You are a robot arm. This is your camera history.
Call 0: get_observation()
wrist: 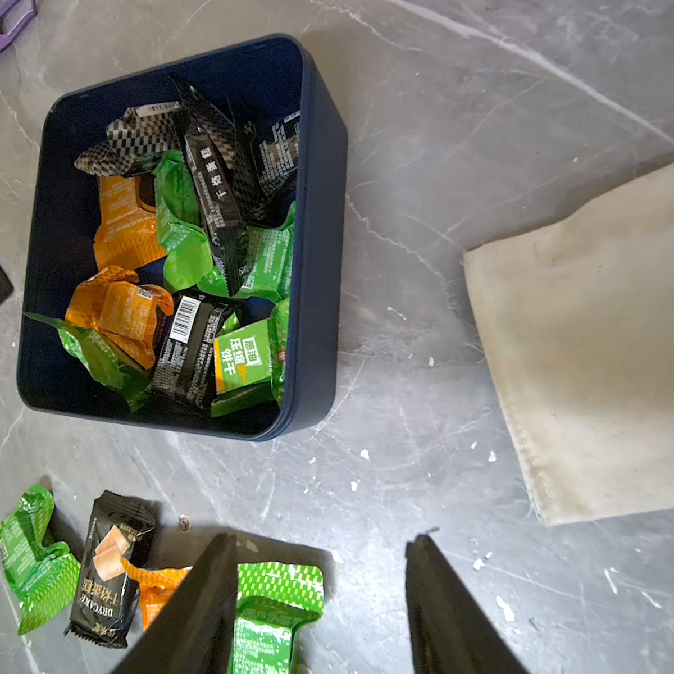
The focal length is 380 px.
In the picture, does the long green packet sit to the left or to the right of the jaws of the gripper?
left
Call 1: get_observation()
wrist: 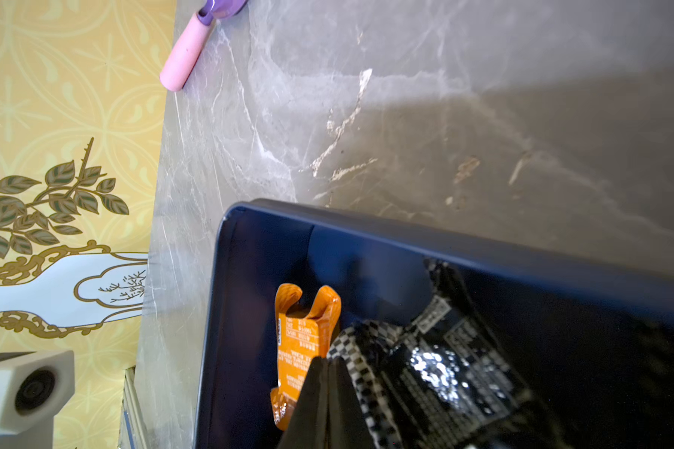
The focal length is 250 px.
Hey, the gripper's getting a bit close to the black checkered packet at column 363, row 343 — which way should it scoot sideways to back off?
left
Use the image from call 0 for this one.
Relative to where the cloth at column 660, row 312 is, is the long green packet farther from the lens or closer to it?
farther
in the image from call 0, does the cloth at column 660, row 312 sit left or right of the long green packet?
right
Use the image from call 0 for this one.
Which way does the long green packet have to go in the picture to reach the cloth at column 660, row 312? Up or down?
up
